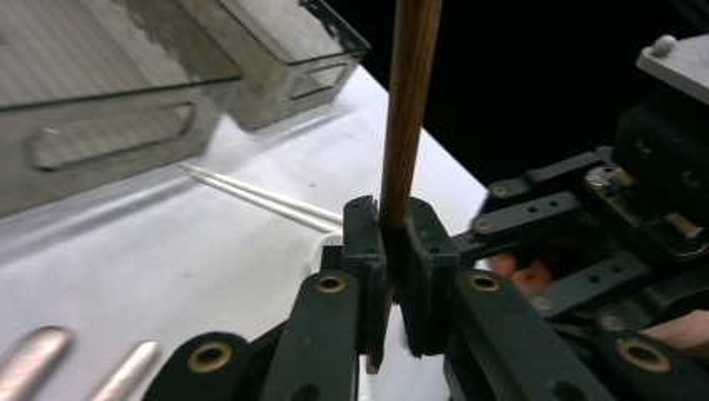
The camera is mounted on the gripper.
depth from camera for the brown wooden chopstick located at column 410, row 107 7.3 cm
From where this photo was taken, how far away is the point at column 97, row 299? 18.3 cm
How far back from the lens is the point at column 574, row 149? 98.0 cm
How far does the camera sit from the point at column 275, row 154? 32.0 cm
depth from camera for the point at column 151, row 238 21.7 cm
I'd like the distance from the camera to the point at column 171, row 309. 20.0 cm
